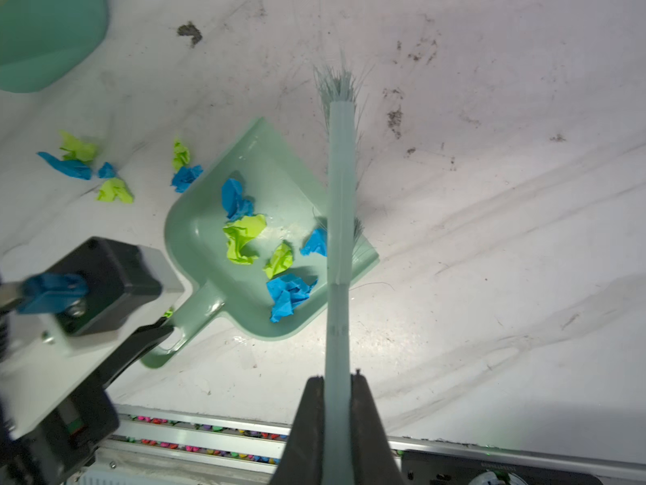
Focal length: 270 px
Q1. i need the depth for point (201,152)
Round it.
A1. 0.33 m

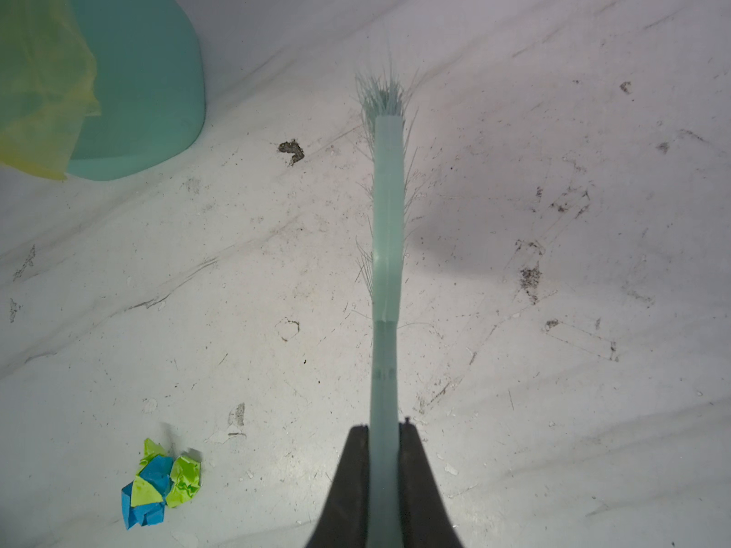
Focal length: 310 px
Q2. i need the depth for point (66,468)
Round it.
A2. 0.34 m

